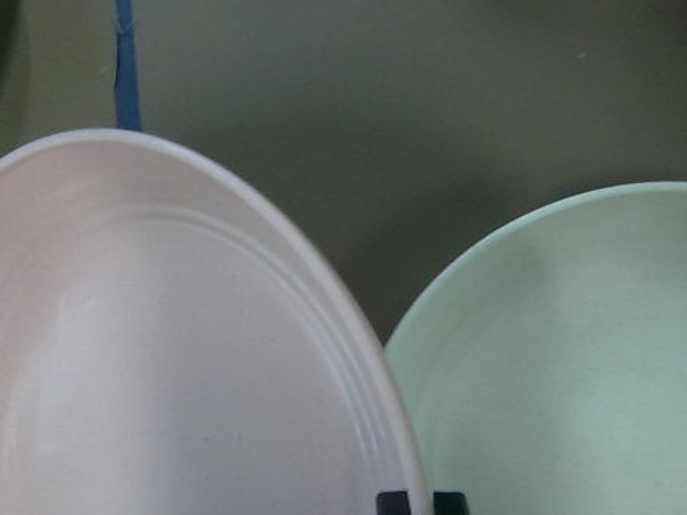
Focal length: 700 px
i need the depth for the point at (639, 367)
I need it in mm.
I'd estimate 243 mm.
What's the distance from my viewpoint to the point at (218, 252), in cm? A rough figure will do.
18 cm, roughly.
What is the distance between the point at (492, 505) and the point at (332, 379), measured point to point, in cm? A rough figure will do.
Just about 12 cm.
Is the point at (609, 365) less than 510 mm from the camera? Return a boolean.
True
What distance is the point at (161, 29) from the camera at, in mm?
The point at (161, 29) sits about 277 mm away.
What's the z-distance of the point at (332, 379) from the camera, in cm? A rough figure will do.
I'd estimate 17 cm.
